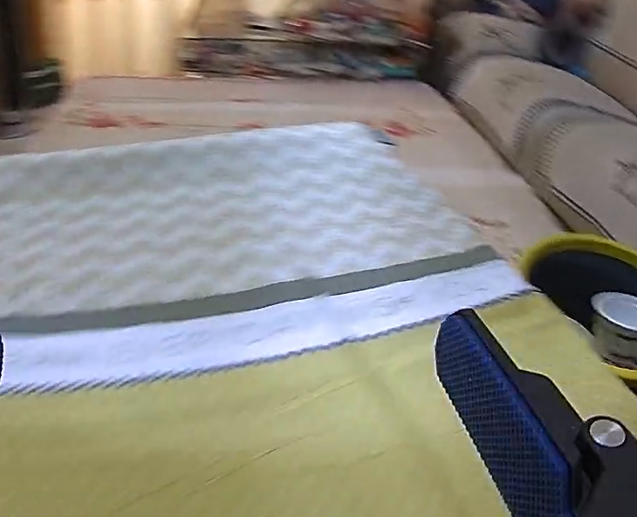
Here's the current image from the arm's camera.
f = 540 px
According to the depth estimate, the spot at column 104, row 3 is 2494 mm from the camera.
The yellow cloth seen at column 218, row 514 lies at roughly 257 mm from the camera.
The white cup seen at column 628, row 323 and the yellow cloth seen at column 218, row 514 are 483 mm apart.
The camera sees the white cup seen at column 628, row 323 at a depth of 529 mm.
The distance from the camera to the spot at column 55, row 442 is 272 mm.
